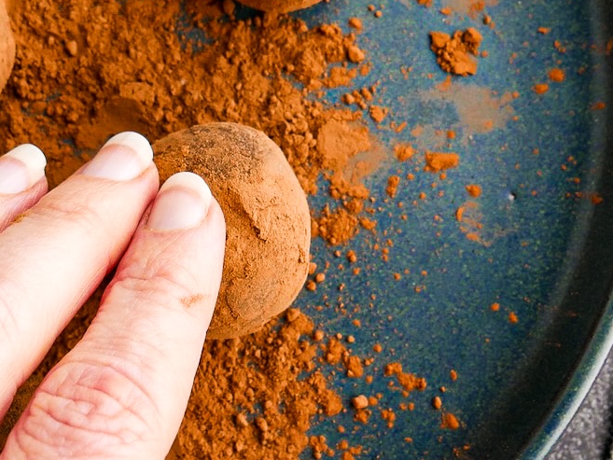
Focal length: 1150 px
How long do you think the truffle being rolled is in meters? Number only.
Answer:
0.027
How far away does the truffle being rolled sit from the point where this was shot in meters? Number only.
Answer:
0.152
